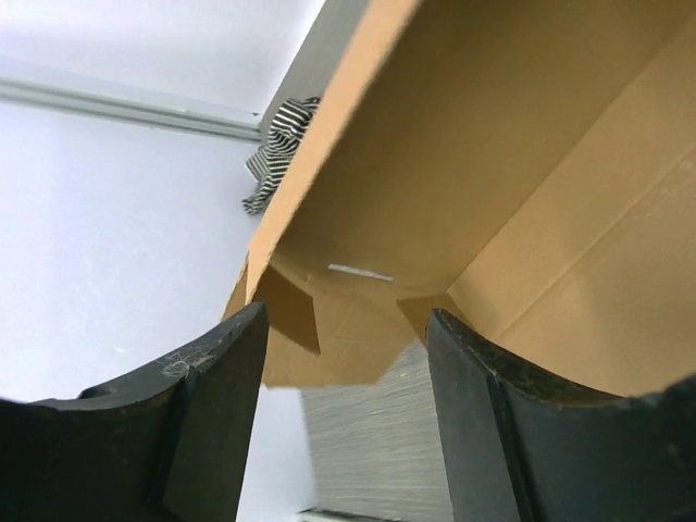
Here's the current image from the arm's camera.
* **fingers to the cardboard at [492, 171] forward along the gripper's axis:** 15.0 centimeters
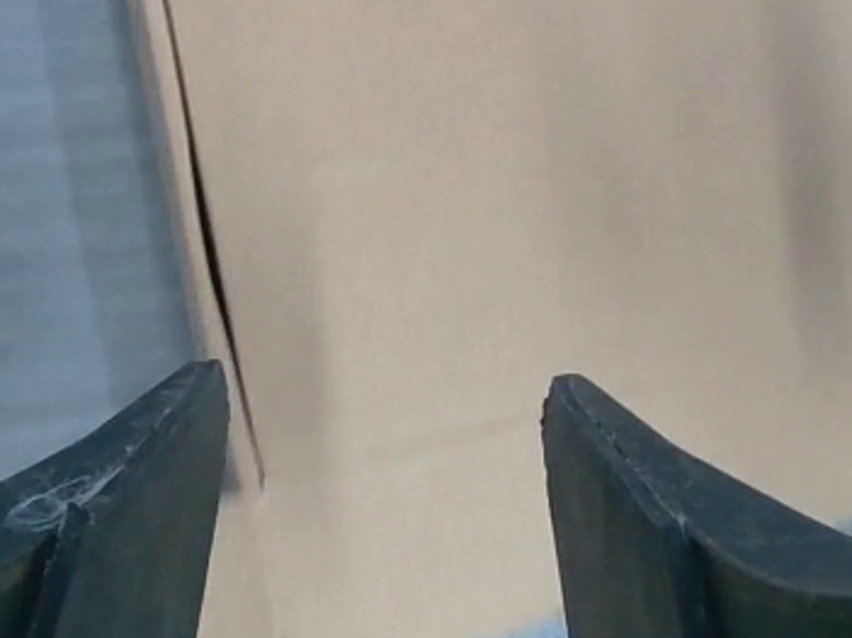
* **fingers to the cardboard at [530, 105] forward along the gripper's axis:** 13.8 centimeters
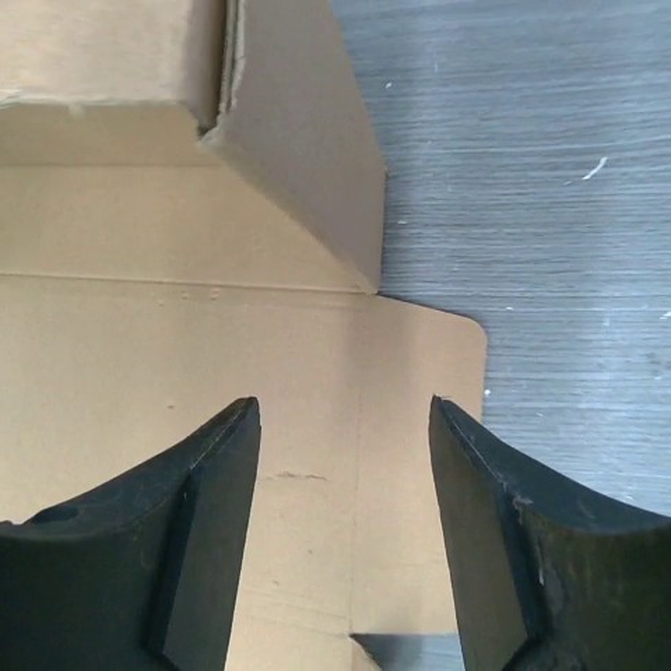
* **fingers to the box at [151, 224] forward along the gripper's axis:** 15.0 centimeters
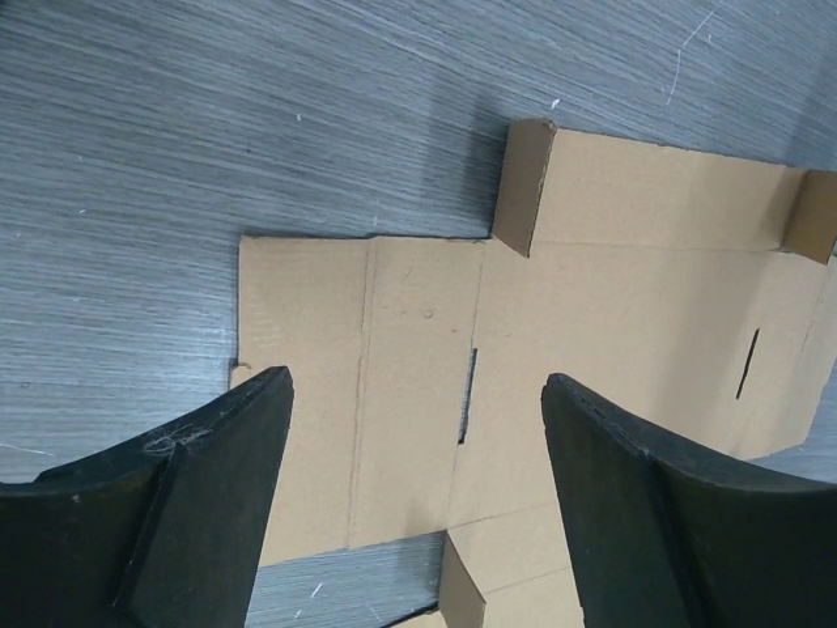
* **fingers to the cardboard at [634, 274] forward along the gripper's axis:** 14.2 centimeters
